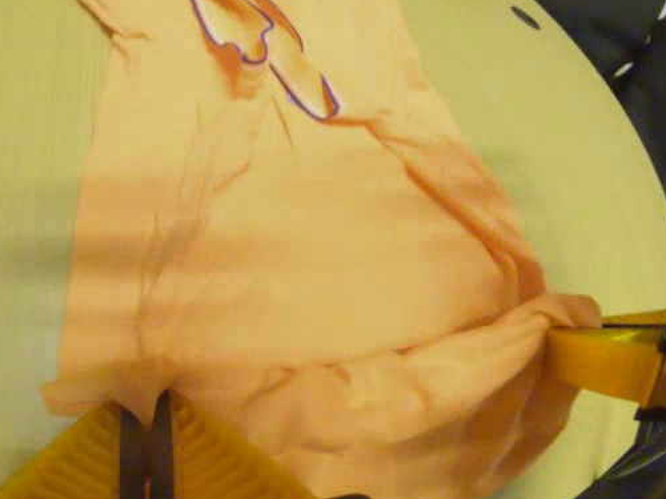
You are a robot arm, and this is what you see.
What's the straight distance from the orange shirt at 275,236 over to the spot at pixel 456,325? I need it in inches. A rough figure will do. 5 in or so.
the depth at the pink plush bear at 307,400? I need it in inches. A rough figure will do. I don't see a pink plush bear.
